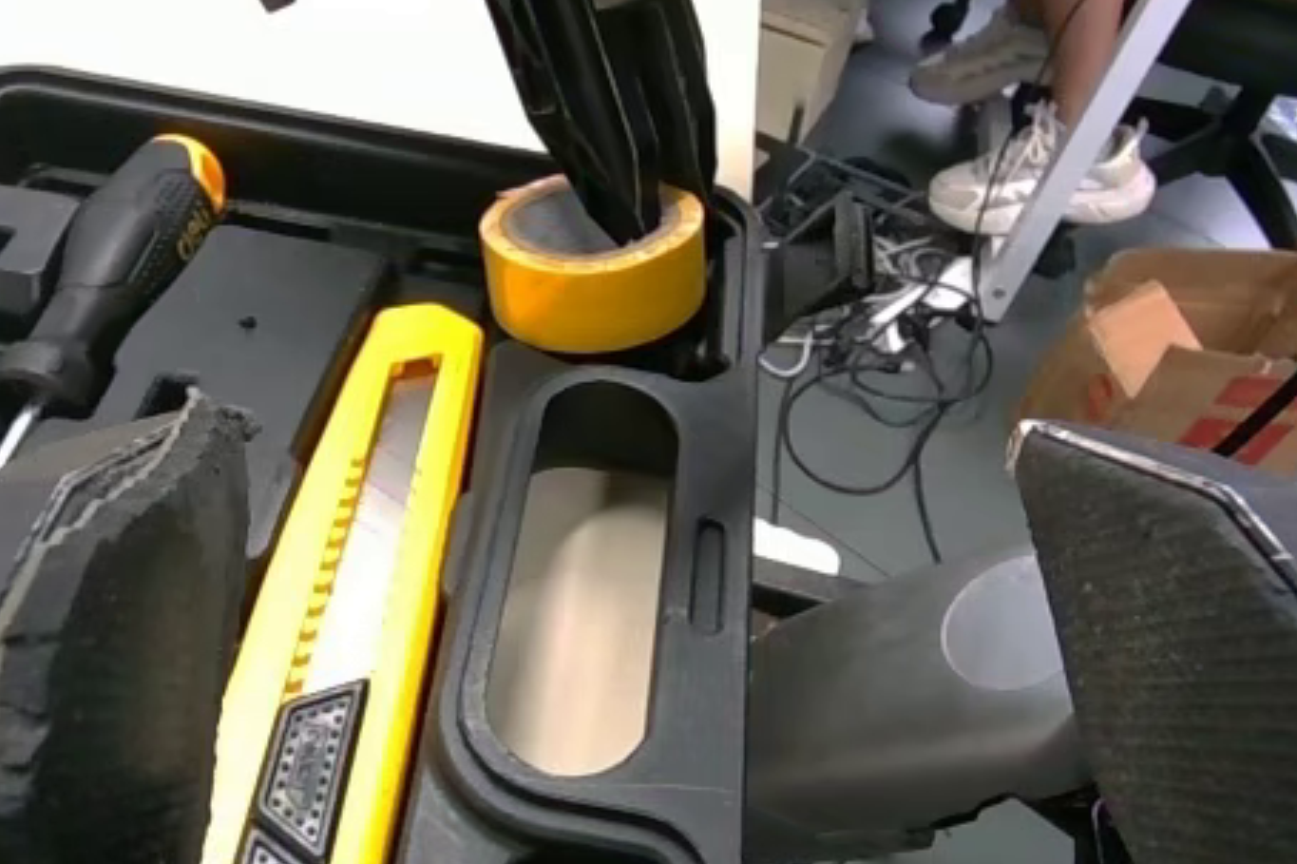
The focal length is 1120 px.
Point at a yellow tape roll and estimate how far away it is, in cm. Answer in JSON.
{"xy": [568, 292], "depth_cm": 21.0}
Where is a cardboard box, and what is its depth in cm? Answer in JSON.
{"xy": [1175, 374], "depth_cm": 98.0}
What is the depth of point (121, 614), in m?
0.067
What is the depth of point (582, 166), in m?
0.211
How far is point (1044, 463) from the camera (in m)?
0.096
